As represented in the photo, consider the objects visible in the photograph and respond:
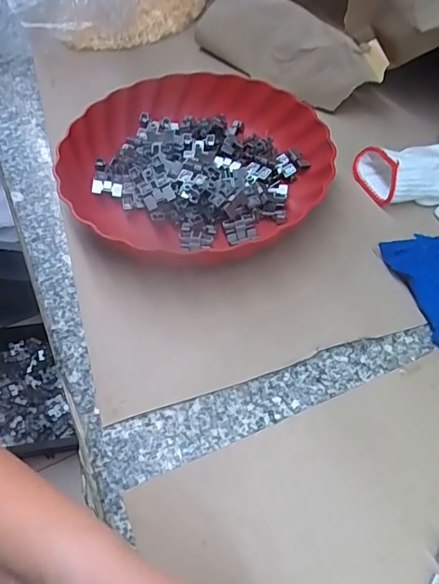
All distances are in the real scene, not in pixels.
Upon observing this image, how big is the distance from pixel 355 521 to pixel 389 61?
1.505ft

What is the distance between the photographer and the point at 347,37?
499mm

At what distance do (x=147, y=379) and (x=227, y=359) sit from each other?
0.202 feet

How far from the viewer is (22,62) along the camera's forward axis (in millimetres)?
625

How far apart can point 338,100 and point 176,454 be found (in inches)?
16.25

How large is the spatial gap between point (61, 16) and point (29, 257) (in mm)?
326

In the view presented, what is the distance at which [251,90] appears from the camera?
0.49 m

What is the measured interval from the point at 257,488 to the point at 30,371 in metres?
0.97

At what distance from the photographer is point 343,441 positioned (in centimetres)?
31.8

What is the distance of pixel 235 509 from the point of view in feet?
0.96

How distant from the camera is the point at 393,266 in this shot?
388 millimetres

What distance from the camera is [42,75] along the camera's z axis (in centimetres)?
59.7

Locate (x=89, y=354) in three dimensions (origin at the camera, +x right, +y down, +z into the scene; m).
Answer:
(-0.100, 0.049, 0.362)

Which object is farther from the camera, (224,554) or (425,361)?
(425,361)

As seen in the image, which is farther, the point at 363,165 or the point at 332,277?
the point at 363,165

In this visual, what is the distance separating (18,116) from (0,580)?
1.616ft

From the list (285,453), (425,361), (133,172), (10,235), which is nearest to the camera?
(285,453)

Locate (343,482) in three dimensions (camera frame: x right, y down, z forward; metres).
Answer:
(0.081, 0.124, 0.305)

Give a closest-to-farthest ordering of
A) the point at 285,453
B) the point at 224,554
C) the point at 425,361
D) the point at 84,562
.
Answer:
the point at 84,562
the point at 224,554
the point at 285,453
the point at 425,361

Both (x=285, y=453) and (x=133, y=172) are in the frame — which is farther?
(x=133, y=172)

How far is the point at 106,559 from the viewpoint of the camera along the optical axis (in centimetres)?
21.7

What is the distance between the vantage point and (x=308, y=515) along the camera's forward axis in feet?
0.97

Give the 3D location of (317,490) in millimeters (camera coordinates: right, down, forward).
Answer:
(63, 128, 303)
